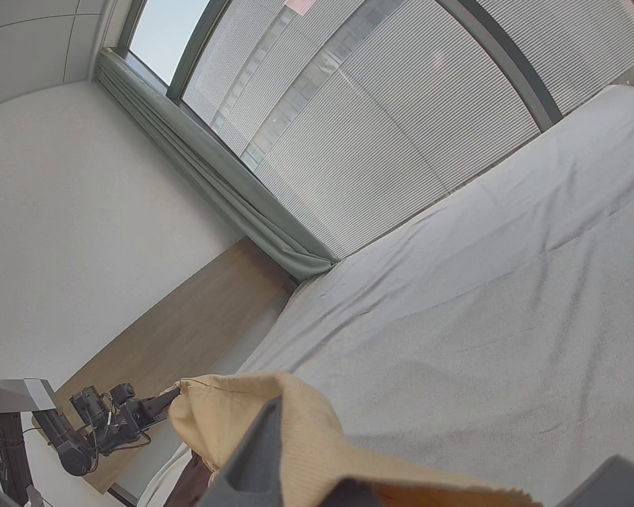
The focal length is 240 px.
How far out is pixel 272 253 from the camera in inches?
54.51

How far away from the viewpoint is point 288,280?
1543mm

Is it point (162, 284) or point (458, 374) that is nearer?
point (458, 374)

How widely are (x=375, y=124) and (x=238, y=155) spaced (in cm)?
85.9

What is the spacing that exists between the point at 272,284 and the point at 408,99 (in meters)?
1.228

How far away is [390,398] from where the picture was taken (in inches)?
14.01

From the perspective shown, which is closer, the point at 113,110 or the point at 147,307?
the point at 147,307

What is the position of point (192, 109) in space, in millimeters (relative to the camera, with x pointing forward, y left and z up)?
(1401, 841, 1040)

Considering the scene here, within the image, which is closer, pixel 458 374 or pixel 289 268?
pixel 458 374

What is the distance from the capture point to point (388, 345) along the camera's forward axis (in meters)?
0.484

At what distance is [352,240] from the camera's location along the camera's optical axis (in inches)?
54.99

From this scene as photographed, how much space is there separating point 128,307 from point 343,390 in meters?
0.988

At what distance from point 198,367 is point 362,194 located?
1.181 metres

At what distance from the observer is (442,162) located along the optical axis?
1.044 meters

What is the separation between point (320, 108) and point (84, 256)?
138.2cm

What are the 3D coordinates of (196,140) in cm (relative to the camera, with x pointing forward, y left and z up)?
(125.4, 70.7, 69.5)

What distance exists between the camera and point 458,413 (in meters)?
0.251

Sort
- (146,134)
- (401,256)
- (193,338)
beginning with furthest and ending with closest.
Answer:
(146,134), (193,338), (401,256)

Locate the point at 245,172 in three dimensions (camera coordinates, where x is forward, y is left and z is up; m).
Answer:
(1.289, 0.400, 0.469)

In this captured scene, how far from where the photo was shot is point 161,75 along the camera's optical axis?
1343mm

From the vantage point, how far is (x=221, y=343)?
3.357 feet

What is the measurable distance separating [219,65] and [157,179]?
829 millimetres

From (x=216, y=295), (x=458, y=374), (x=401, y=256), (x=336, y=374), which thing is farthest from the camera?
(x=216, y=295)
